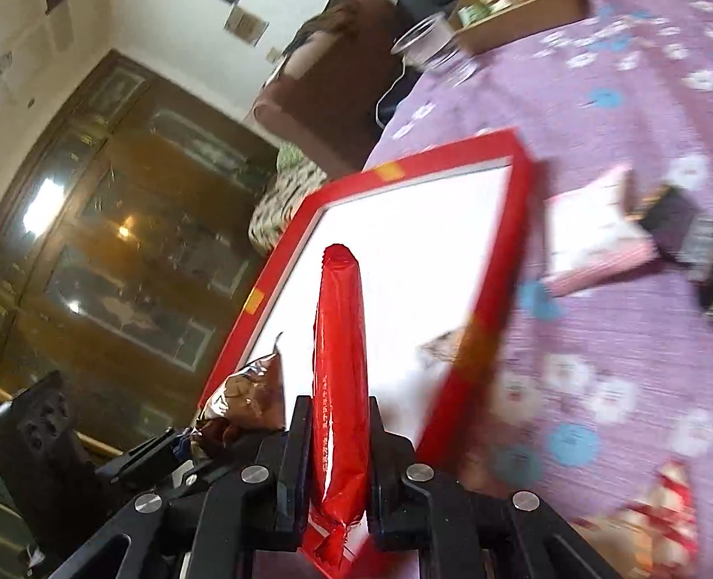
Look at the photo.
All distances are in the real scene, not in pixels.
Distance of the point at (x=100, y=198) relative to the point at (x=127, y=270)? 69 cm
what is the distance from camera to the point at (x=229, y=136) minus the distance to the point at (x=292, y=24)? 118 cm
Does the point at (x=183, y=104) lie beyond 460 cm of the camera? No
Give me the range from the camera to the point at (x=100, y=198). 232 cm
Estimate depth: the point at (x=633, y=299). 11 cm
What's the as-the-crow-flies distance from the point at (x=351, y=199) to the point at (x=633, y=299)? 27 cm
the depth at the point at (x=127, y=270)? 249 cm
